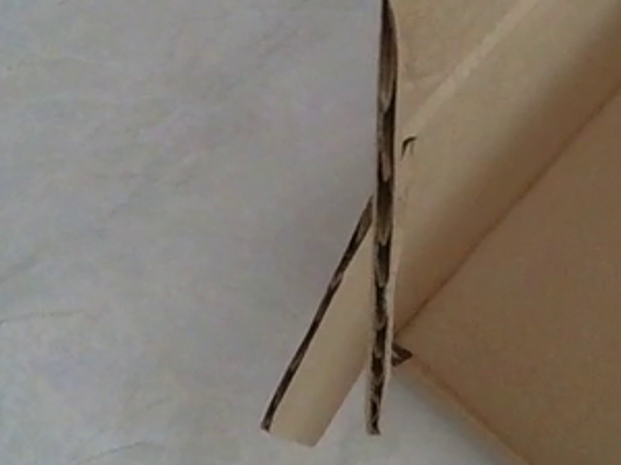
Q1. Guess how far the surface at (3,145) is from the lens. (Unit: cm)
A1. 31.1 cm

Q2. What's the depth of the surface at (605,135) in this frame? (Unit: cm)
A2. 33.6 cm

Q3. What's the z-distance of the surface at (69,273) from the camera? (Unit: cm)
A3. 30.8 cm

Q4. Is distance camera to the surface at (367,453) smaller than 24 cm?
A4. no

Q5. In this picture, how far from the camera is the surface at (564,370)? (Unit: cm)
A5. 32.3 cm

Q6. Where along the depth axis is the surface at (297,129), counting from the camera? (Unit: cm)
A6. 32.3 cm

